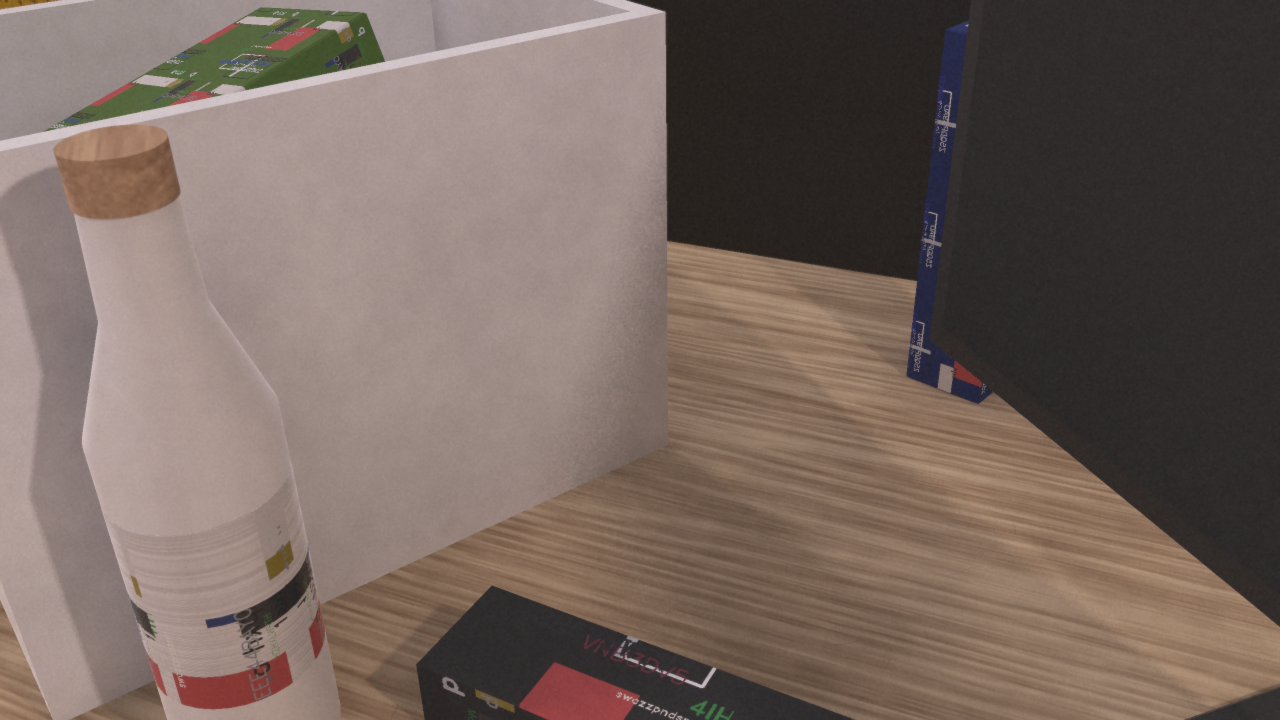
[request] From the viewpoint of this shot, is the bottle at (190, 455) under 63 cm away? Format: JSON
[reply] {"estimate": true}
[request] From the viewpoint of this shot, is the surface at (560, 314) under 20 cm away? Format: JSON
[reply] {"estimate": false}
[request] From the viewpoint of this shot, is the surface at (190, 702) under 78 cm away? Format: JSON
[reply] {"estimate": true}
[request] From the viewpoint of this shot, is the surface at (104, 666) under 19 cm away? Format: JSON
[reply] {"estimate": false}
[request] From the viewpoint of this shot, is the surface at (139, 205) under 76 cm away? Format: JSON
[reply] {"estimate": true}
[request] From the viewpoint of this shot, is the surface at (477, 245) under 27 cm away? Format: JSON
[reply] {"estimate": false}
[request] How far does the bottle at (190, 455) sit from the surface at (104, 666), in cm? Format: JSON
[reply] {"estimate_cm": 15.0}
[request] is the surface at (909, 53) closer than 200 cm to the camera
Format: JSON
[reply] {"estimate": true}
